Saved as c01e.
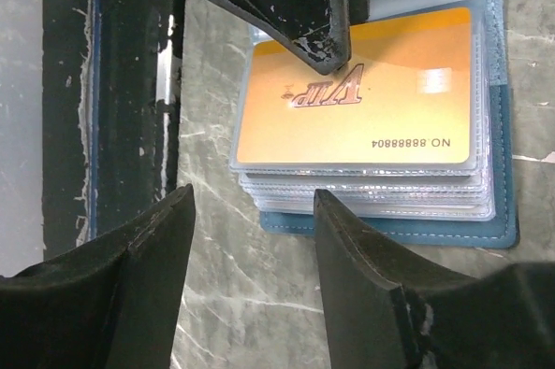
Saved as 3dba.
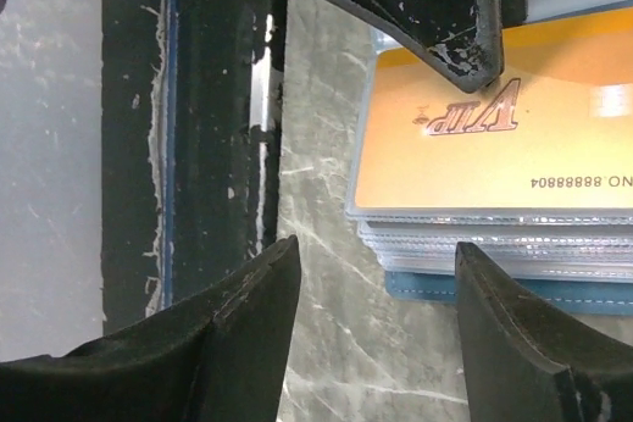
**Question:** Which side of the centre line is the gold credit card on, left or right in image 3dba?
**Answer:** right

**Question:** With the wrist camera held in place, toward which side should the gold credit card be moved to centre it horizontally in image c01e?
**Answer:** left

